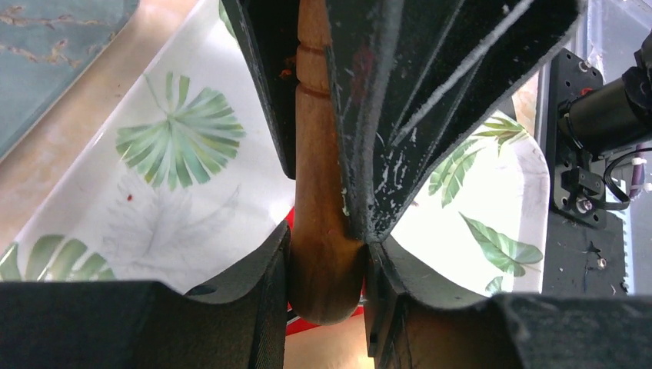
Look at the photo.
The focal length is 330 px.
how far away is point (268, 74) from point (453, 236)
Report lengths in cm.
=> 20.4
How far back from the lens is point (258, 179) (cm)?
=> 20.9
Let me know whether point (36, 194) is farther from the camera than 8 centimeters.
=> yes
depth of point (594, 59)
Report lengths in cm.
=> 40.2
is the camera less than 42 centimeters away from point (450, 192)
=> yes
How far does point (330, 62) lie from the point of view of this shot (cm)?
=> 7.1
